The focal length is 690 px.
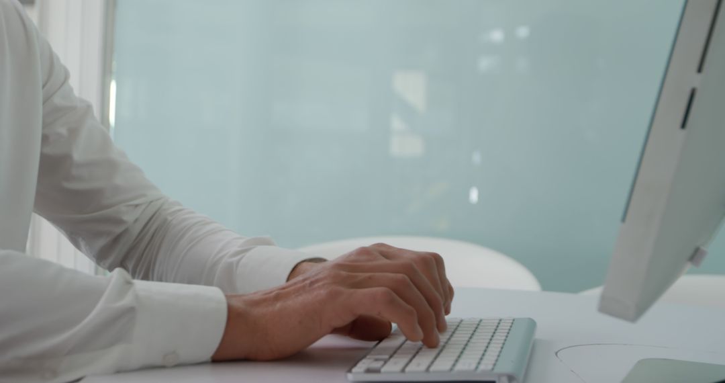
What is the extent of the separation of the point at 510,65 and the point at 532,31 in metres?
0.16

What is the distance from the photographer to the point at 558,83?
2.79 metres

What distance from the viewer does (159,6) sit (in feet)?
11.1

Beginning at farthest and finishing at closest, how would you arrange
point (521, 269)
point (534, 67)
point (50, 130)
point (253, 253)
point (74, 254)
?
1. point (74, 254)
2. point (534, 67)
3. point (521, 269)
4. point (50, 130)
5. point (253, 253)

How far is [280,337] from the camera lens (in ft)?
2.05

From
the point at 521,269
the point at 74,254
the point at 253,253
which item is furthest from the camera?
the point at 74,254

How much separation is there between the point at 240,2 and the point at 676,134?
3122 millimetres

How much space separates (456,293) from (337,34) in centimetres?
228

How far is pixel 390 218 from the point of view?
310cm

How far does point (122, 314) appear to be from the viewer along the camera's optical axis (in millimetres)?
598

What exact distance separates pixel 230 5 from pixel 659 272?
123 inches

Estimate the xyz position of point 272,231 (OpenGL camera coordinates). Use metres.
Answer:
(-0.43, -0.19, -3.28)

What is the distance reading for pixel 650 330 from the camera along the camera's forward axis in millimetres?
853

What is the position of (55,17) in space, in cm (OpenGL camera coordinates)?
(-151, 85, -337)

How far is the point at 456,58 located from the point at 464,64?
5 cm

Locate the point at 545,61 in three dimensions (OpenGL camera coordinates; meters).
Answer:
(0.75, 0.53, -2.81)

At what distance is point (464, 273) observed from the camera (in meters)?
1.94

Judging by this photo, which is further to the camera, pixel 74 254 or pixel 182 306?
pixel 74 254

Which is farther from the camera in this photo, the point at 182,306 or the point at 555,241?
the point at 555,241

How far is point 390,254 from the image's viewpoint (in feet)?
2.39

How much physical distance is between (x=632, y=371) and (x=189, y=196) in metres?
3.00

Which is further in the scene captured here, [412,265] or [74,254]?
[74,254]

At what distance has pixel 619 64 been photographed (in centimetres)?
271
